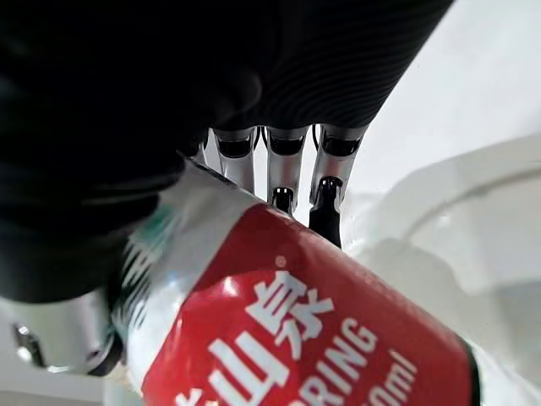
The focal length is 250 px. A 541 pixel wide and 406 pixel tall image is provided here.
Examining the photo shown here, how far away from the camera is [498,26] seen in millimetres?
128

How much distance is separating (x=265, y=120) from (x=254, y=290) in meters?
0.049

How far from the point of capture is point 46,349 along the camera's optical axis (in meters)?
0.068

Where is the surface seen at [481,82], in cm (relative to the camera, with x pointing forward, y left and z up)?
(13.3, -11.7, 7.0)

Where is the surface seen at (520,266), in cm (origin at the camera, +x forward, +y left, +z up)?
(11.2, -11.6, -2.4)

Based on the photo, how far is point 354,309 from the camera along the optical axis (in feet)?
0.211

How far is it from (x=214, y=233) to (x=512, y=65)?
6.61 inches

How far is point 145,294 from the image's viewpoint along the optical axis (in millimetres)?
67

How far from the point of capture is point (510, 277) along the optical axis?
115mm

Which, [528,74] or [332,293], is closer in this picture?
[332,293]

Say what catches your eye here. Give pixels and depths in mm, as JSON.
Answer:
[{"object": "bottle", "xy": [296, 339], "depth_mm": 59}]

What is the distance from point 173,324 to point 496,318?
0.477 feet

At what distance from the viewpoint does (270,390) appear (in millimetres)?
54

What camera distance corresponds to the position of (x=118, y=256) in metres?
0.065

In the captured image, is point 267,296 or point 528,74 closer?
point 267,296

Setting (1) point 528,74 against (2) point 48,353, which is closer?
(2) point 48,353

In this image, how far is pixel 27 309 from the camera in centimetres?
6.0
